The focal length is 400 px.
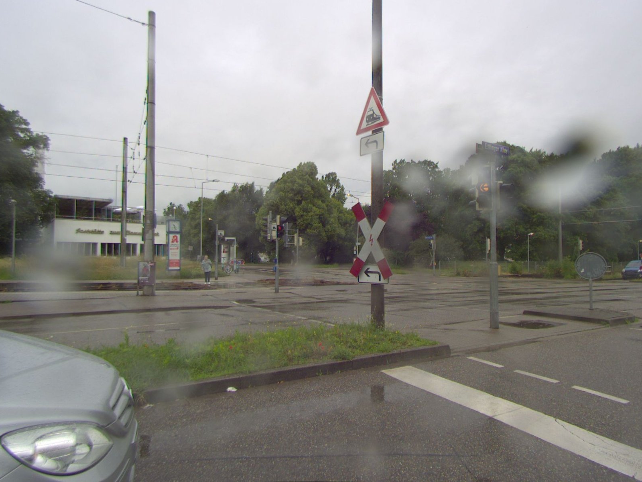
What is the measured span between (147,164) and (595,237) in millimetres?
67078

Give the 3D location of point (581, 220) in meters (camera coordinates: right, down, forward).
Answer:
(36.17, -2.70, 55.47)

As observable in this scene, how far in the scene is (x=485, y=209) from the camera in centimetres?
819

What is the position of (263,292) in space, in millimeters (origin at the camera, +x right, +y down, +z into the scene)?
(-2413, 2044, 16313)

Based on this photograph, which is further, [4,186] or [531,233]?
[531,233]

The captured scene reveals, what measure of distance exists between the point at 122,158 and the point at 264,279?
42.4 feet

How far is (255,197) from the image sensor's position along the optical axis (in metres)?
78.8

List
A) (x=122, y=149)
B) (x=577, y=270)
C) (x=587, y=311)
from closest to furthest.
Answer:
(x=587, y=311)
(x=577, y=270)
(x=122, y=149)

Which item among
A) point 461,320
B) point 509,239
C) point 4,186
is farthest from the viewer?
point 509,239

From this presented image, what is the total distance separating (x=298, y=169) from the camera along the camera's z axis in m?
63.9

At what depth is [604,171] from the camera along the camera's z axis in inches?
2855

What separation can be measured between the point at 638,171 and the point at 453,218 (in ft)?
136

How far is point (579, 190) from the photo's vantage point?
188 feet

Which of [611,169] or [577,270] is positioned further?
[611,169]

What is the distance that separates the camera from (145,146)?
1518 centimetres

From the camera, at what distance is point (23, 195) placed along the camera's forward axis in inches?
1524

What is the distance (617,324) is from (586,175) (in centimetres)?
6646

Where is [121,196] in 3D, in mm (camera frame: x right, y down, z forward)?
(-13727, -2963, 26968)

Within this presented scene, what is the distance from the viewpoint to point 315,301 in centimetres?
662

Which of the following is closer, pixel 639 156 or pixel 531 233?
pixel 531 233

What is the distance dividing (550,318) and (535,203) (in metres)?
59.8

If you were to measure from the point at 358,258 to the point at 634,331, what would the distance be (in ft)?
17.8

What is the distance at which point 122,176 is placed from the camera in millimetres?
27054
